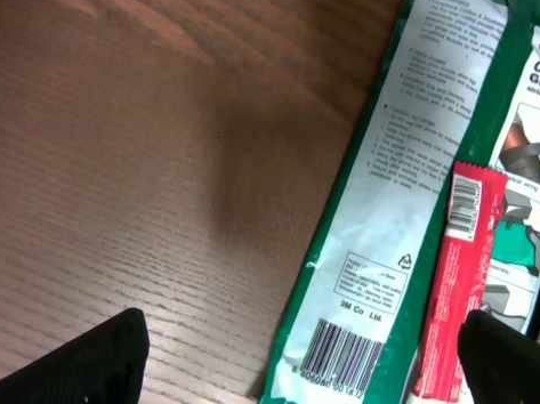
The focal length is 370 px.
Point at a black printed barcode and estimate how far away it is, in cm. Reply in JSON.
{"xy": [341, 356], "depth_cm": 19.1}
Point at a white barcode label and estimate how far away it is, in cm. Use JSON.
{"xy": [466, 187], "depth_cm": 19.5}
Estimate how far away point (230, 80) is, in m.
0.195
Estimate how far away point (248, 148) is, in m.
0.196
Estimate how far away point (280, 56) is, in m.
0.198
